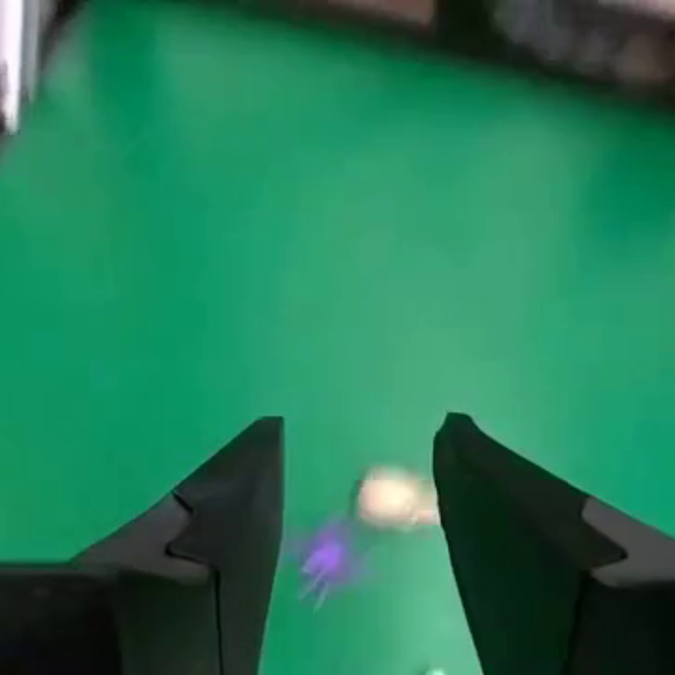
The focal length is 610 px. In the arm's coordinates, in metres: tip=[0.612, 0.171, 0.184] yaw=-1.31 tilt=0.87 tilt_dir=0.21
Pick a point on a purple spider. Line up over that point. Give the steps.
Purple spider: at (327, 559)
Spot straight below the gripper: (305, 567)
Error right in the picture ≈ 0.009 m
Error up in the picture ≈ 0.002 m
Picture right, in the arm's axes = (cos(yaw), sin(yaw)) = (cos(-1.31), sin(-1.31)) = (0.258, -0.966)
Picture up, in the arm's axes = (-sin(yaw), cos(yaw)) = (0.966, 0.258)
Move = error right × picture right + error up × picture up = 0.009 × (0.258, -0.966) + 0.002 × (0.966, 0.258) = (0.004, -0.008) m
Goal = tip + move = (0.612, 0.171) + (0.004, -0.008) = (0.616, 0.163) m
Distance to move = √(0.004² + (-0.008)²) = 0.009 m
Lined up before the move (within 0.02 m)? 0.009 < 0.02, so yes
